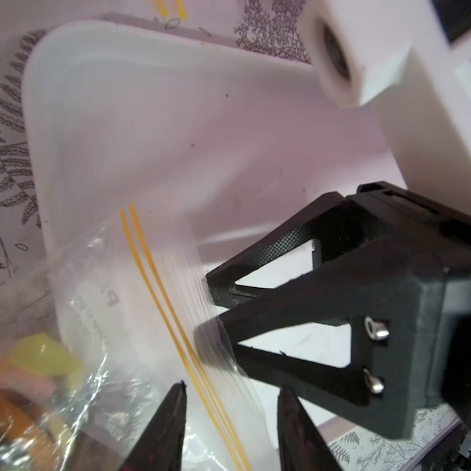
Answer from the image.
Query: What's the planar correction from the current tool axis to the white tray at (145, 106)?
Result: left by 4.5 cm, up by 8.6 cm
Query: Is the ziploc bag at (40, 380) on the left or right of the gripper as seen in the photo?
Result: left
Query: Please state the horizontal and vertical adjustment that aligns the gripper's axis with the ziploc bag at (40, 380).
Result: left by 9.3 cm, down by 2.4 cm
